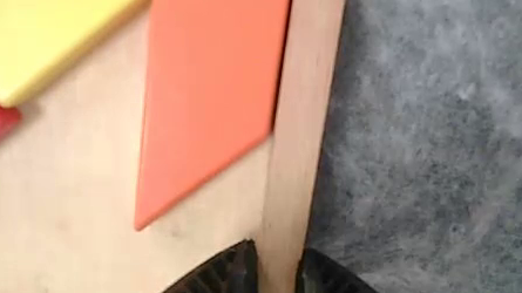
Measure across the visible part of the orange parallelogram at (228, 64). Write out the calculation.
Real size ≈ 2.6 cm
Opposite edges: (148, 52), (279, 72)
Size in the image = √((279 − 148)² + (72 − 52)²) = 133 px
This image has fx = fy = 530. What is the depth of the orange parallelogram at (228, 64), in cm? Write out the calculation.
Distance = focal length × real size ÷ size in the image = 530 × 2.6 ÷ 133 = 10.4 cm
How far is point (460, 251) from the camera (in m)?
0.127
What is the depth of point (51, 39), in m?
0.103
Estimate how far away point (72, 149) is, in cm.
11.6
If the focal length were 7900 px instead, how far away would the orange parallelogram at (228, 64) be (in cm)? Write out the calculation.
Distance = focal length × real size ÷ size in the image = 7900 × 2.6 ÷ 133 = 154.4 cm
